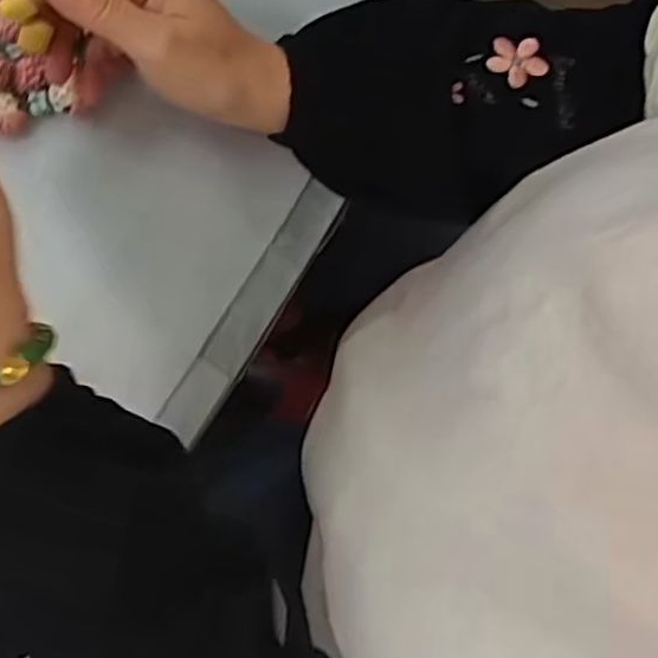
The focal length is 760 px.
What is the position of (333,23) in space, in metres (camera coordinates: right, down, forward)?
(0.003, -0.148, 0.354)

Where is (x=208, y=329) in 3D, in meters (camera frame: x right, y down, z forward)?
(-0.058, -0.001, 0.364)

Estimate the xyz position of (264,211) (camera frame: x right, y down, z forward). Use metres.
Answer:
(-0.032, -0.059, 0.373)

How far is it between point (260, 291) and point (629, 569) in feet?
0.664

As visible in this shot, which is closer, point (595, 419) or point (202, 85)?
point (595, 419)

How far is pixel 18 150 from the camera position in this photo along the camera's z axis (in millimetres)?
337

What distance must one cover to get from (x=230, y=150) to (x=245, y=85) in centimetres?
6.2

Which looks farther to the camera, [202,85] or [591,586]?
[202,85]

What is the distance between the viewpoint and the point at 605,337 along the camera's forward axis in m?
0.253

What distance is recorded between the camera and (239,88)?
0.312 m

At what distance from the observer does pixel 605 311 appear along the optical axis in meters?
0.258

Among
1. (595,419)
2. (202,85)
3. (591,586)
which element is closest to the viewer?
(591,586)

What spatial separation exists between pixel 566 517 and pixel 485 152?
192 mm

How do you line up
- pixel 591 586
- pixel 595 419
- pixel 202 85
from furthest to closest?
pixel 202 85, pixel 595 419, pixel 591 586

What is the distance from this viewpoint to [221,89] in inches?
12.12

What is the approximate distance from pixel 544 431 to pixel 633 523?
40mm

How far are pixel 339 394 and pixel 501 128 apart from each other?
0.148m

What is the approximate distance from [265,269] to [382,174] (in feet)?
0.241

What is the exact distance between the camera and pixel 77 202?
34.7 cm

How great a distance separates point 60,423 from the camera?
1.088 ft

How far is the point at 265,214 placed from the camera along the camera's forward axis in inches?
14.68

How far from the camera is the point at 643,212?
27.0 centimetres
